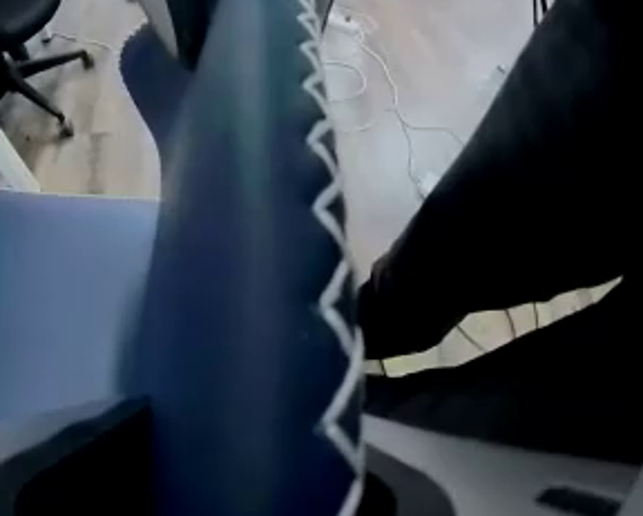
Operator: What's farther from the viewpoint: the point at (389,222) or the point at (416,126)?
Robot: the point at (416,126)
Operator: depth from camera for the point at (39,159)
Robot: 32.4 inches
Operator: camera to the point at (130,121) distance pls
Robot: 38.6 inches
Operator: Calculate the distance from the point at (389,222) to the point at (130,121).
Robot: 37.2 inches
